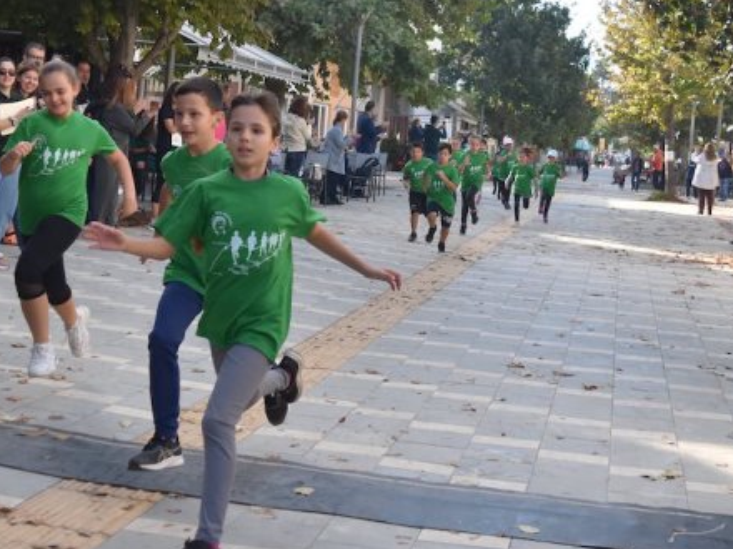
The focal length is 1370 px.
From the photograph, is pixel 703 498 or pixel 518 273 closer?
pixel 703 498

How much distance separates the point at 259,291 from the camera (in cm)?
512

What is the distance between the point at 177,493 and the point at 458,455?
168 cm

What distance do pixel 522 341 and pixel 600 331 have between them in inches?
47.7

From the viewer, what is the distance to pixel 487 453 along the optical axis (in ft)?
22.9

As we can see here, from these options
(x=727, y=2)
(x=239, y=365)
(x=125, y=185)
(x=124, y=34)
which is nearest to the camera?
(x=239, y=365)

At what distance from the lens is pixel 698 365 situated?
10.5 m

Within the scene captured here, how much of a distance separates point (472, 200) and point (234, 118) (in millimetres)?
18008

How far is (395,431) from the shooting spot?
7324 millimetres

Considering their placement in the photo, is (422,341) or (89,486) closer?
(89,486)

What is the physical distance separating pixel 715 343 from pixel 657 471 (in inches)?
200

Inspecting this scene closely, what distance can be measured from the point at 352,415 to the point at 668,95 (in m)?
40.0

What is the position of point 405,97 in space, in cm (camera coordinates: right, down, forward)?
(118, -534, 4110)

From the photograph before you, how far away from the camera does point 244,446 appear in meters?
6.74

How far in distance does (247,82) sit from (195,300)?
24.7 meters

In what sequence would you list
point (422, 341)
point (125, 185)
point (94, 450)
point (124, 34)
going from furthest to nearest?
point (124, 34)
point (422, 341)
point (125, 185)
point (94, 450)

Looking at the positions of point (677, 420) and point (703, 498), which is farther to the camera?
point (677, 420)

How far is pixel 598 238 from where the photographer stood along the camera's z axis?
82.3ft

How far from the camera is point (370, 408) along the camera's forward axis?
7910mm

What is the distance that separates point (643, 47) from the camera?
148 feet

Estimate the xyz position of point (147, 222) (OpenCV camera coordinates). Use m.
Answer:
(-2.68, -0.64, 16.70)

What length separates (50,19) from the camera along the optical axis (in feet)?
55.8

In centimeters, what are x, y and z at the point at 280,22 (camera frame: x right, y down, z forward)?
(-217, -637, 3427)
